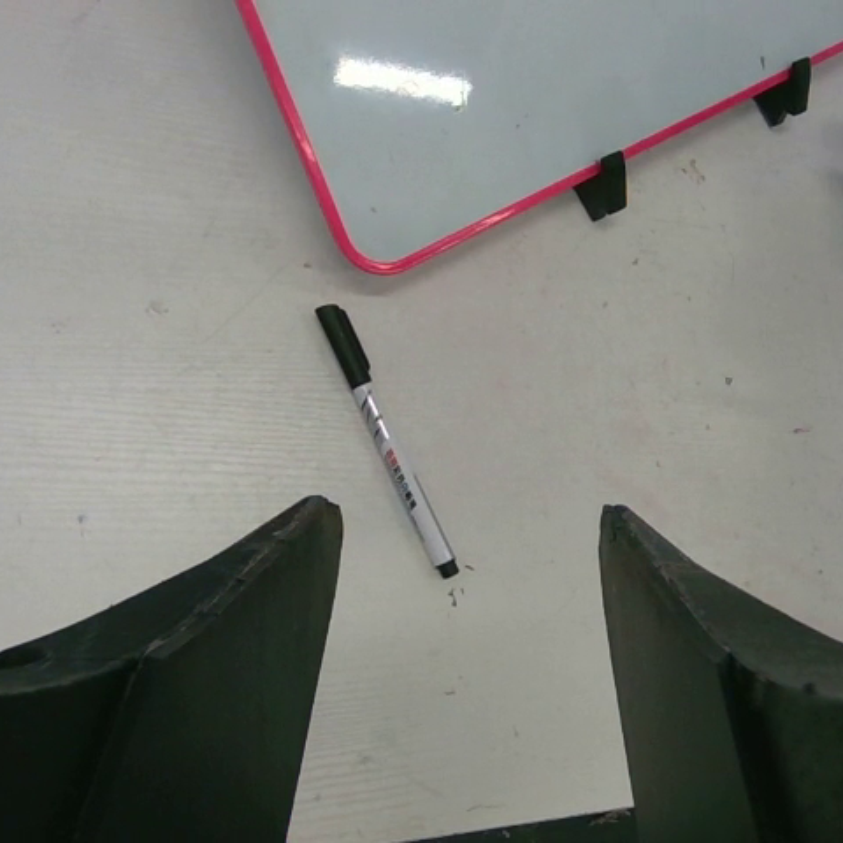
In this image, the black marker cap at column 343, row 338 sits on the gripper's left.
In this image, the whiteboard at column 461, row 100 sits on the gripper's left.
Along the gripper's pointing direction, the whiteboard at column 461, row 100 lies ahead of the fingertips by 29.7 centimetres.
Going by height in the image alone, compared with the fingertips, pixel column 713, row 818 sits lower.
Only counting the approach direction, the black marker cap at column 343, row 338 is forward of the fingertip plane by 17.9 centimetres.
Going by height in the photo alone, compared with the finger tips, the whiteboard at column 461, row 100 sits higher.
